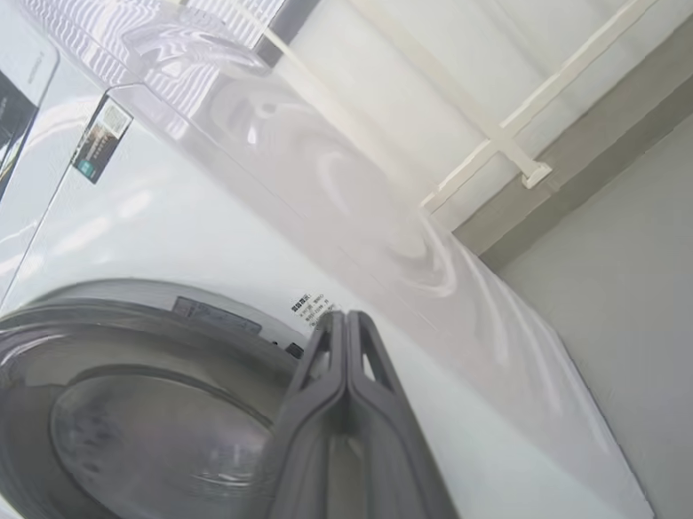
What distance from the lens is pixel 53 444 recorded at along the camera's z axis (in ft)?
1.442

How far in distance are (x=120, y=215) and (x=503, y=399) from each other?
36.3 centimetres

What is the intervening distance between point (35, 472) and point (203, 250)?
33.9 cm

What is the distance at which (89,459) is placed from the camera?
465 millimetres

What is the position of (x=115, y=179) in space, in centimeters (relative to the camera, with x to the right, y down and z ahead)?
(-17.6, -6.1, 32.8)

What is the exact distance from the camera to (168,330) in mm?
329

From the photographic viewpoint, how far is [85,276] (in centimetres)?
36.4

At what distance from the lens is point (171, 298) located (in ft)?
1.150

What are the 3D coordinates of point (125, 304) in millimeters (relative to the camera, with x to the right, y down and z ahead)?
(-180, 37, 346)

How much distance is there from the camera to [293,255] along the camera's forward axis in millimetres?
333

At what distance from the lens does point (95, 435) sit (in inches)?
17.81

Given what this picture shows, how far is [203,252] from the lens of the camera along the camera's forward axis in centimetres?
34.3

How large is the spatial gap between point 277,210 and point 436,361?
0.180 meters

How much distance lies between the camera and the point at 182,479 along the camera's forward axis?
0.474 m

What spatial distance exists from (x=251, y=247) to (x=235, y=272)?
26mm

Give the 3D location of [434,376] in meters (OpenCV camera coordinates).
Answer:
(0.073, 0.097, 0.357)

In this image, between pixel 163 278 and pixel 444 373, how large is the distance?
24.6cm

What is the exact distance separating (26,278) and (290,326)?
24.6 centimetres
